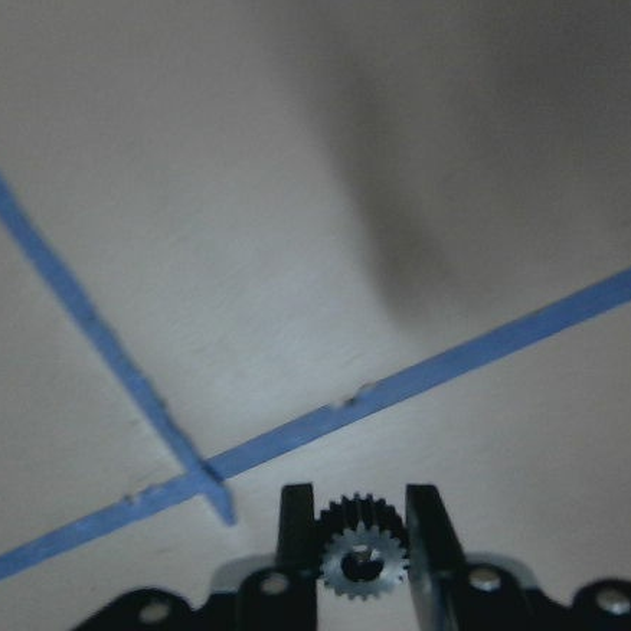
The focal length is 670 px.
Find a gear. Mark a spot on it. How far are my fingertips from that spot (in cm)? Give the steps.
Where the fingertips would meet: at (360, 531), depth ≈ 16.0 cm
Gear: at (362, 559), depth ≈ 15.1 cm
Ahead = object depth - fingertip depth = 15.1 - 16.0 = -0.9 cm
Right of the fingertips ≈ 0.0 cm
Down from the fingertips ≈ 0.3 cm
Distance = sqrt(ahead^2 + right^2 + down^2) = sqrt((-0.9)^2 + 0.0^2 + 0.3^2) = 0.9 cm
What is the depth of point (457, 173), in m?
0.19
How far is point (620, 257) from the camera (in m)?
0.19
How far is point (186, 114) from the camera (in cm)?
18.9
